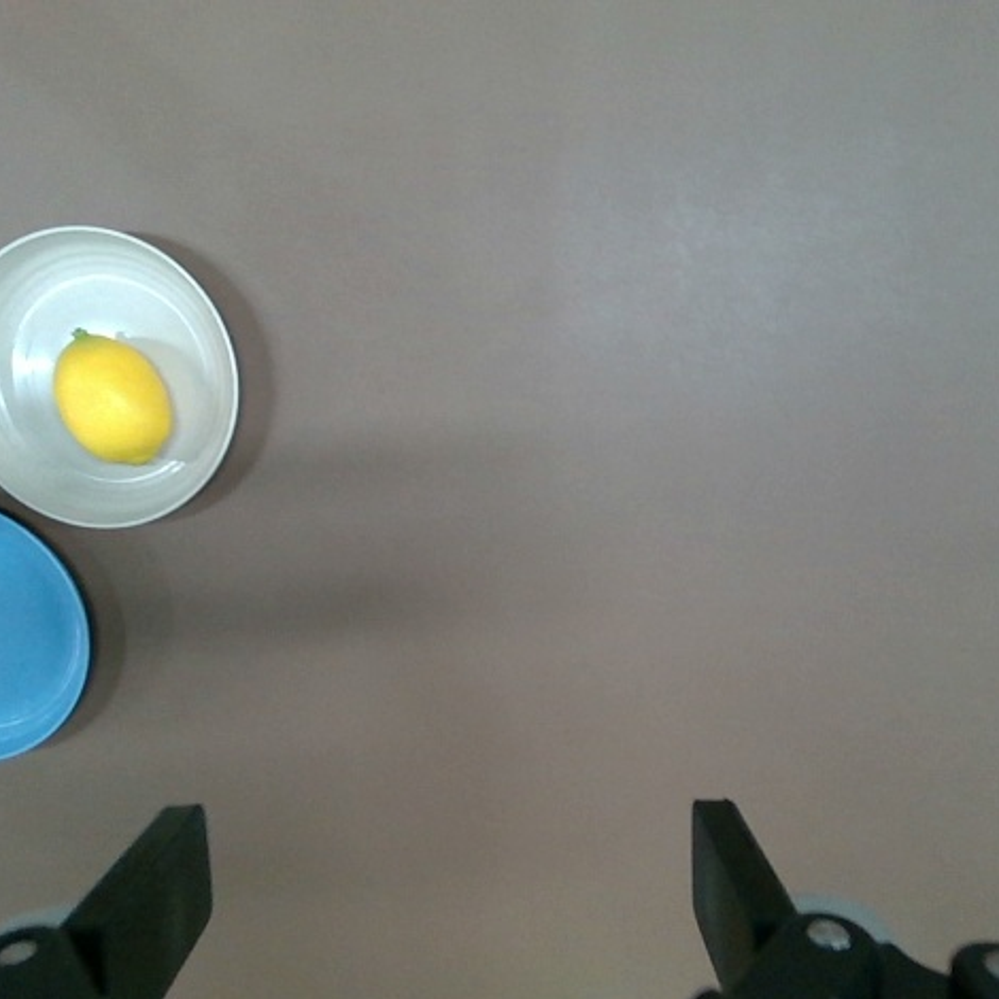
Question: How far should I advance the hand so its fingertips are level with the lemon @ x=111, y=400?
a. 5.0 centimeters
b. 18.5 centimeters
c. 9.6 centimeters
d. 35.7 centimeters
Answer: d.

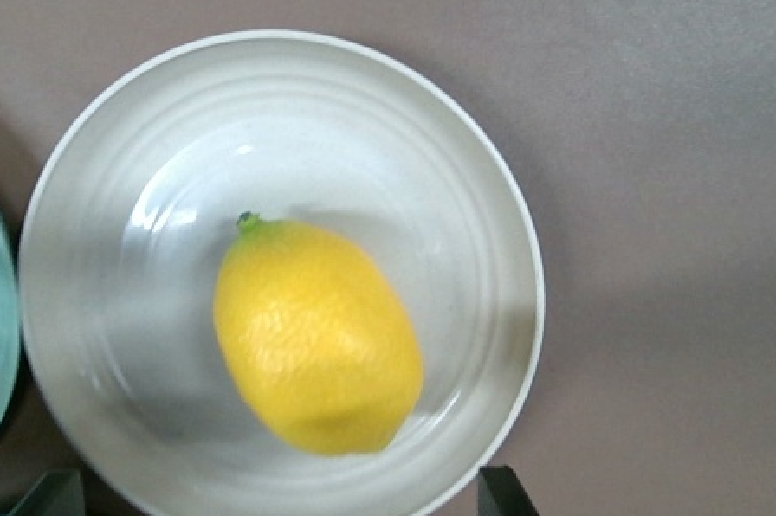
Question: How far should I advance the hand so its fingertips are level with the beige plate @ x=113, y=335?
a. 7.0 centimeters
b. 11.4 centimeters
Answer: b.

